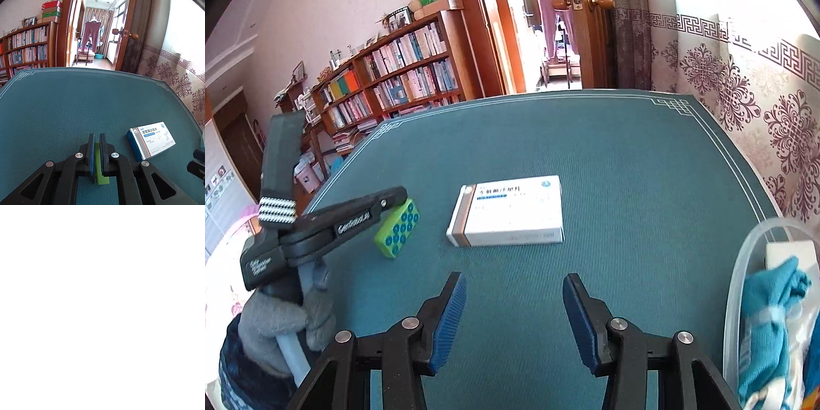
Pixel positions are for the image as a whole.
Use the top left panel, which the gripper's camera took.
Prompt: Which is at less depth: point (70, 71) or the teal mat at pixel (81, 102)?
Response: teal mat at pixel (81, 102)

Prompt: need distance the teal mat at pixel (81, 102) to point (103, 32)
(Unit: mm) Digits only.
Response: 4445

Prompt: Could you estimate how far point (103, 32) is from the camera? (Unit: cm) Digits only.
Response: 344.4

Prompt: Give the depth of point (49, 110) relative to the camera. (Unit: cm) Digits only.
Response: 18.6

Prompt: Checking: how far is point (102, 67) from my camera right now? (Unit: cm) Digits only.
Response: 292.2

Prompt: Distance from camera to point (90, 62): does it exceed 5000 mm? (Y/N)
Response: N

